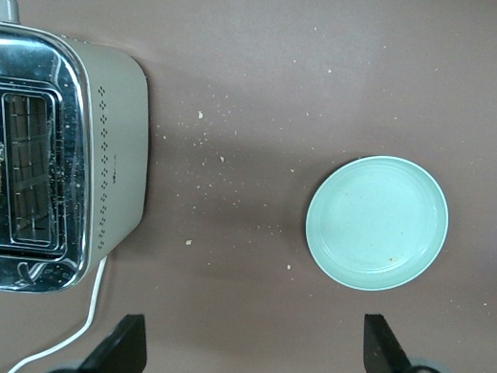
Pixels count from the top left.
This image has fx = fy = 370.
Would the toaster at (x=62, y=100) remain out ahead of the end effector after it moves 20 centimetres forward? -> no
After a 70 centimetres push forward along its pointing axis, is the end effector still shy of the mint-green plate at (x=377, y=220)? -> no
In the image from the wrist camera, what shift lines the gripper up on the toaster? Use cm. -> Needs 17.5 centimetres to the left and 11.8 centimetres up to point at the toaster.
I need to center on the mint-green plate. Shift left or right? -> right
